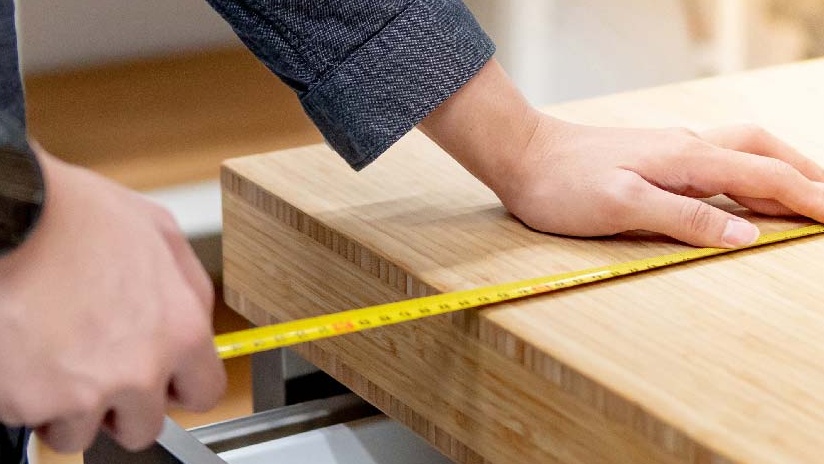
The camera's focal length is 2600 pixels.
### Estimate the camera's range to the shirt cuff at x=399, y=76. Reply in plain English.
It's about 1.43 meters away.

